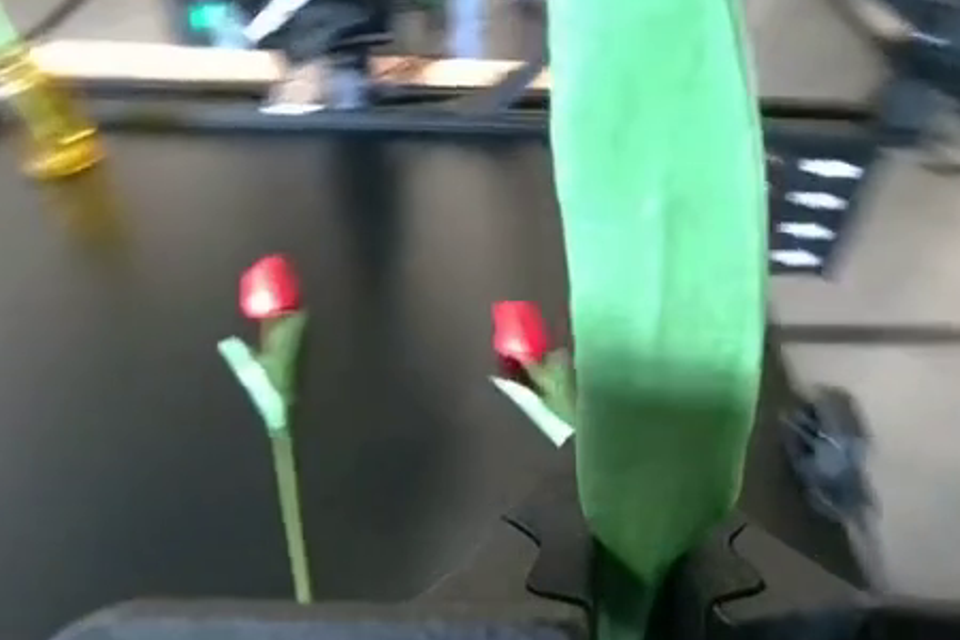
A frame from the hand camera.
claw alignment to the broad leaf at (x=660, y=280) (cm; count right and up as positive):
+0.1, +3.8
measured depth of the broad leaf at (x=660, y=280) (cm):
6.8
